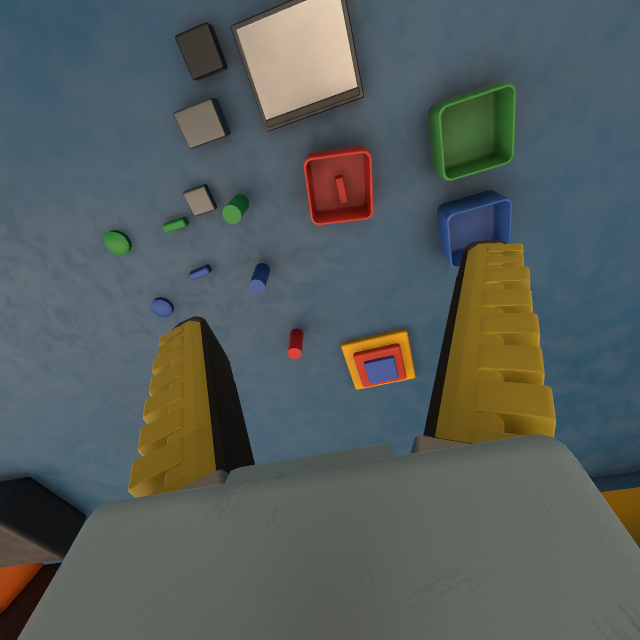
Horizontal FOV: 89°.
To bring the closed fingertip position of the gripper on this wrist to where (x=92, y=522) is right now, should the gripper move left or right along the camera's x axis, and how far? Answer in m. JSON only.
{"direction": "left", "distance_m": 0.044}

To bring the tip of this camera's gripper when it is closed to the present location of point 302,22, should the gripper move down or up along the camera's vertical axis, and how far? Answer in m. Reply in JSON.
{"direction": "up", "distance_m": 0.296}

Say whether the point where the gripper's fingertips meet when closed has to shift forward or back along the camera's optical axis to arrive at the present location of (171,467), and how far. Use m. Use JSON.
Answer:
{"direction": "back", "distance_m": 0.066}

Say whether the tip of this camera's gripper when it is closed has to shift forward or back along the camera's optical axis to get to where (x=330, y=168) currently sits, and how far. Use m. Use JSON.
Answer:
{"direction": "forward", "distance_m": 0.286}

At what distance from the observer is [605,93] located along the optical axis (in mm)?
381

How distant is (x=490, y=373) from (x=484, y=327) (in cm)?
1.5

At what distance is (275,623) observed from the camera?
0.04m

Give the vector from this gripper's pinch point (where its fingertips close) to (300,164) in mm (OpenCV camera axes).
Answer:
(-31, -200, 287)

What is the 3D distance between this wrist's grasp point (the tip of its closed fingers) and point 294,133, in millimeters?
353

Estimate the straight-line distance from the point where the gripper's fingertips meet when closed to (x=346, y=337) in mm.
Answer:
454

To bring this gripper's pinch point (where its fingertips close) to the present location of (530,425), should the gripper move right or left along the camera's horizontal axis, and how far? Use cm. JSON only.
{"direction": "right", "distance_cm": 3.3}

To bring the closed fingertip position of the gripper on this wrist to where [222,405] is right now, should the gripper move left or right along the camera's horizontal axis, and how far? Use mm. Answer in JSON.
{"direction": "left", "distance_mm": 34}

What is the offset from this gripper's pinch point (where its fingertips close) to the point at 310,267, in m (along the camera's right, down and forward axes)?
(-0.020, -0.078, 0.371)

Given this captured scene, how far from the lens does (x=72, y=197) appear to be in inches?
17.87

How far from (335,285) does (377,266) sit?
7.3cm

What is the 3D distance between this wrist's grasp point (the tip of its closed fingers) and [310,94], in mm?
333

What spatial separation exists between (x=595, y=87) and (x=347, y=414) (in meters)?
0.64

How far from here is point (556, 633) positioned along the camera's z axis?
30mm

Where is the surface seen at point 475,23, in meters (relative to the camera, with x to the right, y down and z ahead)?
(0.166, -0.316, 0.347)

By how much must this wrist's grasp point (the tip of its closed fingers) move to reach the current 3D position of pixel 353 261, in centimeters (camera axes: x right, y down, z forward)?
(4.7, -8.7, 36.5)
